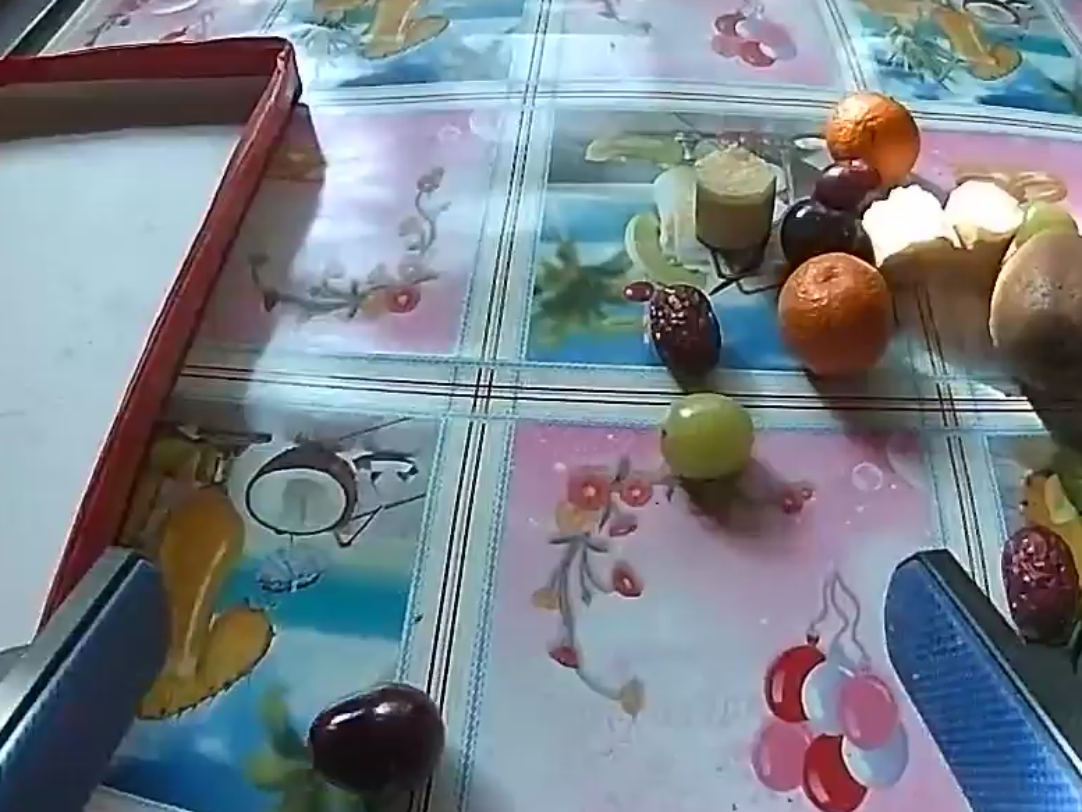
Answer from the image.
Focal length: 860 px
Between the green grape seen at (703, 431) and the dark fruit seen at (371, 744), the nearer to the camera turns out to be the dark fruit.
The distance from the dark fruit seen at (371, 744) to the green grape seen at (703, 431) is 5 in.
